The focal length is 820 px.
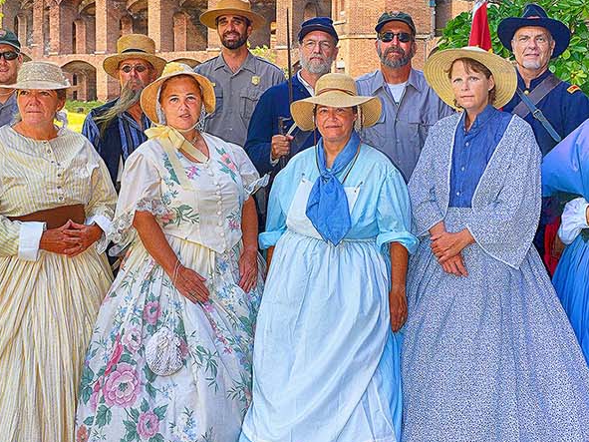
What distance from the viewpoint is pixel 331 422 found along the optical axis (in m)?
3.08

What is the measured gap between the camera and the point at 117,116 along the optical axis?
4481 mm

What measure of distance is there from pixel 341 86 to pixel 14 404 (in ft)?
5.68

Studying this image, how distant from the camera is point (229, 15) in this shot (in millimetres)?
4999

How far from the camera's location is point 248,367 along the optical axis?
11.1ft

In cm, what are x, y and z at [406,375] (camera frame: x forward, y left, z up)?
(318, -43, -57)

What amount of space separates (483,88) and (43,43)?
37.8 m

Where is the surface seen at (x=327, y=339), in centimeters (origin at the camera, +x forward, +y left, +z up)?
(310, -13, -42)

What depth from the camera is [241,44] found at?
500 cm

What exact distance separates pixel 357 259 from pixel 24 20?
3934 centimetres

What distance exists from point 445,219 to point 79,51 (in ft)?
125

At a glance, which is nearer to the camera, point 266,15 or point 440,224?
point 440,224

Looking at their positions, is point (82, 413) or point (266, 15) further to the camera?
point (266, 15)

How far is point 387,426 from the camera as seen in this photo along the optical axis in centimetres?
310

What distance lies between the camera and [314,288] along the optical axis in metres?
3.14

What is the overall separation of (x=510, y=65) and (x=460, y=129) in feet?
1.20

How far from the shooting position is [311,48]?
15.2 ft

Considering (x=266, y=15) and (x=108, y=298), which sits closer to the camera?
(x=108, y=298)

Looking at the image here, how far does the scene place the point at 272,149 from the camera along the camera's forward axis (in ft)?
14.3

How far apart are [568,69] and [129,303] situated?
361cm

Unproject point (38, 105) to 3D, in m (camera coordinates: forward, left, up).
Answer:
(3.37, 1.03, 0.48)
